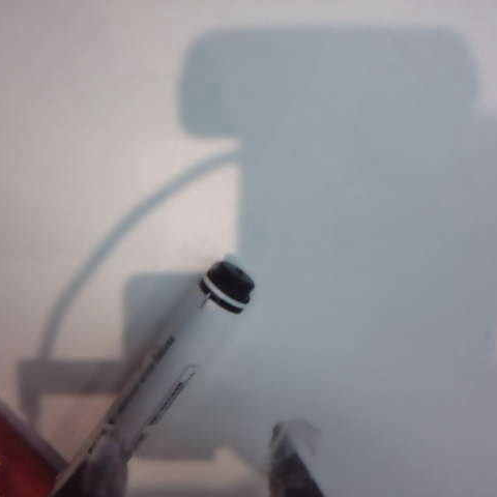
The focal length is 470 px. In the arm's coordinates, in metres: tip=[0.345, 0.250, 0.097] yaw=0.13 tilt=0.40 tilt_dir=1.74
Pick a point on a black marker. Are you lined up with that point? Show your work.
Black marker: pixel (176, 378)
Spot straight below the gripper: (221, 340)
Error right in the image ~ -0.012 m
Error up in the image ~ -0.009 m
Image right, in the arm's axes = (cos(yaw), sin(yaw)) = (cos(0.13), sin(0.13)) = (0.992, 0.130)
Image up, in the arm's axes = (-sin(yaw), cos(yaw)) = (-0.130, 0.992)
Move = error right * image right + error up * image up = -0.012 * (0.992, 0.130) + (-0.009) * (-0.130, 0.992) = (-0.011, -0.010) m
Target = tip + move = (0.345, 0.250) + (-0.011, -0.010) = (0.334, 0.240) m
Length of the move = sqrt((-0.011)**2 + (-0.010)**2) = 0.015 m
Lined up (within 0.02 m)? 0.015 < 0.02, so yes
